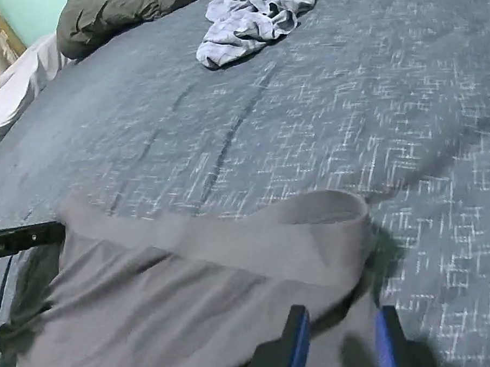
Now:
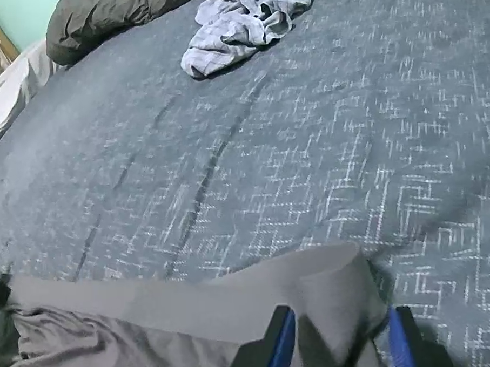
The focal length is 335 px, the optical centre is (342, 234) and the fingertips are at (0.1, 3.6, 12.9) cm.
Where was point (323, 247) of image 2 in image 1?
[326, 192]
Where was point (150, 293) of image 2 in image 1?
[181, 225]
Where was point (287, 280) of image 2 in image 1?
[296, 221]
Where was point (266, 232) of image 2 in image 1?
[277, 186]
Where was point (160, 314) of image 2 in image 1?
[189, 245]
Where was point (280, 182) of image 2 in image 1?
[289, 148]
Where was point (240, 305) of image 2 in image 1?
[258, 241]
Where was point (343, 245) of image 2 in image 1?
[342, 193]
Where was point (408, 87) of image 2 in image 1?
[398, 74]
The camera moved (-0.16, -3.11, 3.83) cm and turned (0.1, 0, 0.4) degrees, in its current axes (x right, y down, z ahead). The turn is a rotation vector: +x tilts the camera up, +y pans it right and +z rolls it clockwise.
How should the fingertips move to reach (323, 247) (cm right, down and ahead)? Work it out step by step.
Same point in image 1: (326, 192)
Lens distortion: small
Without the rotation = (326, 192) rotated by (-0.1, 0, -0.4) degrees = (326, 193)
Shift in y = 193 - 247 = -54 px
Pixels from centre = 193 - 234 = -41 px
Depth = (focal length × move down - pixels from centre × move ahead) / shift = (335 × (-3.11) - (-41) × 3.83) / (-54) = (-1041.85 - (-157.03)) / (-54) = -884.82 / (-54) = 16.4 cm
Right of the camera = (x - centre x) × depth / focal length = (323 - 342) × 16.4 / 335 = -0.9 cm
Down from the camera = (y - centre y) × depth / focal length = (247 - 234) × 16.4 / 335 = 0.6 cm
Offset = (right, down, depth) - fingertips = (-0.9, 0.6, 16.4) - (0.1, 3.6, 12.9) = (-1.0, -3.0, 3.5) cm
Between the fingers? no
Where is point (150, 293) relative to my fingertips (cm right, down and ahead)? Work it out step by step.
Same point in image 1: (181, 225)
Lens distortion: too large to triangulate
Depth by eye ≈ 17.0 cm
Right of the camera ≈ -11.2 cm
Down from the camera ≈ 3.4 cm
Offset = (right, down, depth) - fingertips = (-11.2, 3.4, 17.0) - (0.1, 3.6, 12.9) = (-11.3, -0.2, 4.1) cm
Between the fingers? no
